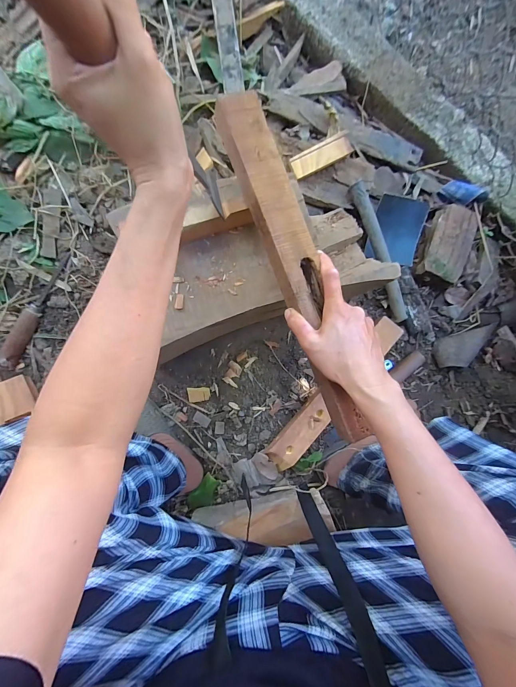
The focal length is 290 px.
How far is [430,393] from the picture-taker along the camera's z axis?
24.45 inches

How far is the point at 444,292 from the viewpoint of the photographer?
61.3 centimetres

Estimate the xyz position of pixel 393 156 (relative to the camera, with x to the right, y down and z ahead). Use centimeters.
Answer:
(27.6, -38.3, 59.3)

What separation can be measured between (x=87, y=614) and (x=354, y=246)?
1.922ft

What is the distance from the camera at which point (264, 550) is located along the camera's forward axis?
39.9 centimetres

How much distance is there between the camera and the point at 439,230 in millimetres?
578

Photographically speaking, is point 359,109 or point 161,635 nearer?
point 161,635

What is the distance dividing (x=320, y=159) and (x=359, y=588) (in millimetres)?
648

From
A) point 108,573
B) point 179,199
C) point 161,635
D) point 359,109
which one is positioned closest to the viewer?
point 179,199

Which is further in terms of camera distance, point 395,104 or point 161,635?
point 395,104

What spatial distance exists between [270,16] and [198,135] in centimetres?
30.9

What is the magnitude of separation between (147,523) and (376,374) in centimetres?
29.9

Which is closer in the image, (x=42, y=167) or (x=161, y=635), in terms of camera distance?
(x=161, y=635)

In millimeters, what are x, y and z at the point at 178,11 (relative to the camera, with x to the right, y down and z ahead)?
(-164, -686, 599)

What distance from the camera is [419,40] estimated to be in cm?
72.3

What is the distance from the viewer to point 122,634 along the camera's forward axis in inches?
10.39

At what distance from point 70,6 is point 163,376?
0.503m

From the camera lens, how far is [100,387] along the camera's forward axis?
0.207 m

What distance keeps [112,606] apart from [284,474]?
0.359 meters

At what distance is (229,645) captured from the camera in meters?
0.266

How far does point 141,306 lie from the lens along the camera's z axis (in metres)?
0.223

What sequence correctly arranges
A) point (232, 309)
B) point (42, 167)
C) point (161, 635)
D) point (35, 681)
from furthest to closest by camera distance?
point (42, 167) → point (232, 309) → point (161, 635) → point (35, 681)

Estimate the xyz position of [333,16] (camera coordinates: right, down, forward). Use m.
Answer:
(0.152, -0.657, 0.583)
